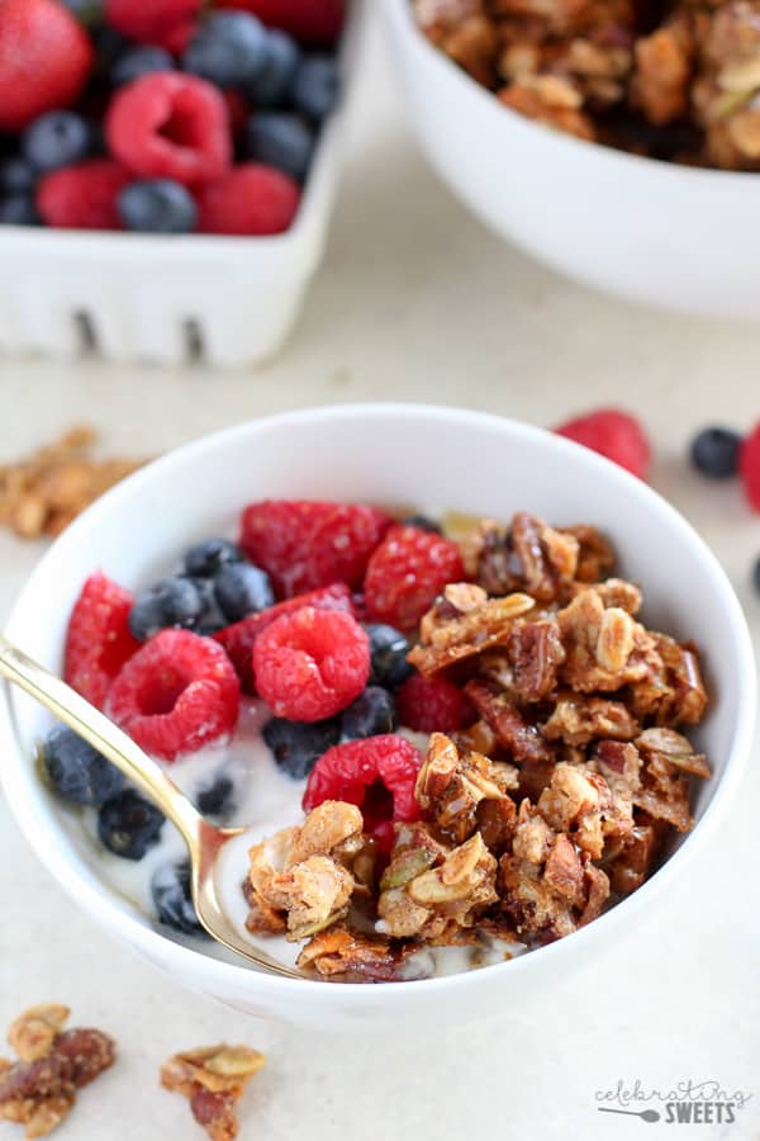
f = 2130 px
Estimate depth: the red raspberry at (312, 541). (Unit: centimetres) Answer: 36.4
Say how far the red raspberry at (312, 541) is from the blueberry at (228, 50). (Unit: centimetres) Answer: 12.0
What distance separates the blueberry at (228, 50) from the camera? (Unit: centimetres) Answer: 42.8
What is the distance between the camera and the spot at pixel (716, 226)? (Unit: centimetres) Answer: 39.1
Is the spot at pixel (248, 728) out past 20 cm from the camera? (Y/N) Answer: Y
